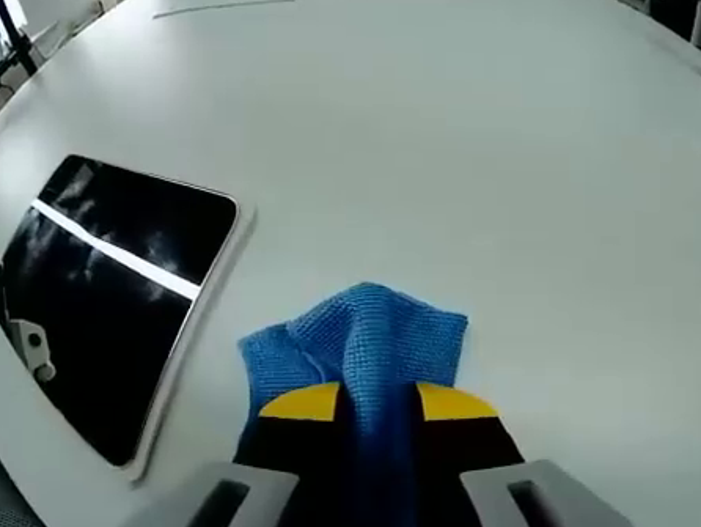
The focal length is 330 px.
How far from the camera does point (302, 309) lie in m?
0.146

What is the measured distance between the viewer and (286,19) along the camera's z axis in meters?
0.293

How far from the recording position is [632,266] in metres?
0.145

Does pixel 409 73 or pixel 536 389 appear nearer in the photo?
pixel 536 389

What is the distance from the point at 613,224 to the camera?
0.158m

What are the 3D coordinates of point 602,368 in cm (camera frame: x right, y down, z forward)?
(12.5, 5.6, 12.4)

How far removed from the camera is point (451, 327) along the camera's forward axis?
0.121 meters

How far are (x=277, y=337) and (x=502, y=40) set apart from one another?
0.348m

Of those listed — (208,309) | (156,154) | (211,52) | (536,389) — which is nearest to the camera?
(536,389)

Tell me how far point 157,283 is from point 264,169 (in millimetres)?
90

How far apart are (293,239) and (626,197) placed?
22.2 centimetres

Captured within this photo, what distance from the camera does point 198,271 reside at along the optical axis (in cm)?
15.0

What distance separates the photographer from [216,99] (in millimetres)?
223

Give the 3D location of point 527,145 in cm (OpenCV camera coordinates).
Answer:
(11.8, -7.7, 18.7)

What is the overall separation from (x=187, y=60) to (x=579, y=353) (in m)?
0.404

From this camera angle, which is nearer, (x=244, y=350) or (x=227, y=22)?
(x=244, y=350)

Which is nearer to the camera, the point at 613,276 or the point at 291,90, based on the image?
the point at 613,276

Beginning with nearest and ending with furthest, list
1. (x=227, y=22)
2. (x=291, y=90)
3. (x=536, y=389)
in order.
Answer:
(x=536, y=389) → (x=291, y=90) → (x=227, y=22)

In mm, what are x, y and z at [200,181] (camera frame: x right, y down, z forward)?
(-92, -49, 183)

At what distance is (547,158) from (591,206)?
0.044 meters

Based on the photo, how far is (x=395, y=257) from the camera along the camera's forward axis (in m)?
0.156

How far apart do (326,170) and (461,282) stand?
9.6 cm

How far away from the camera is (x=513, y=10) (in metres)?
0.309
